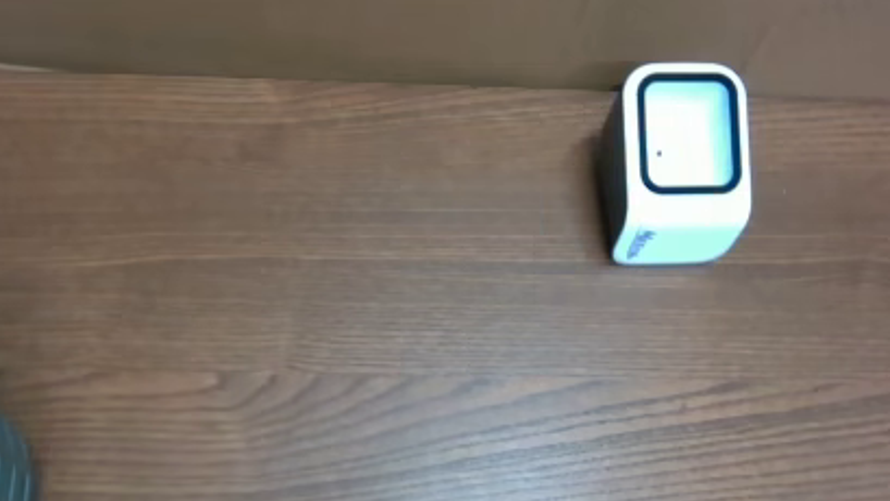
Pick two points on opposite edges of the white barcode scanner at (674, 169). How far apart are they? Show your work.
Actual size ≈ 13.7 cm
Opposite edges: (674, 64), (674, 262)
Apparent size = 262 − 64 = 198 px
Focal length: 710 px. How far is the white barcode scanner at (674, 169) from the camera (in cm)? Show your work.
Distance = focal length × actual size ÷ apparent size = 710 × 13.7 ÷ 198 = 49.1 cm
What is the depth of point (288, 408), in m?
0.481
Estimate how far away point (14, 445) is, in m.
0.406
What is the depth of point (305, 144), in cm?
55.5
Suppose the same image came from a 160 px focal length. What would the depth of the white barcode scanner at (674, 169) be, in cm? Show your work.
Distance = focal length × actual size ÷ apparent size = 160 × 13.7 ÷ 198 = 11.1 cm
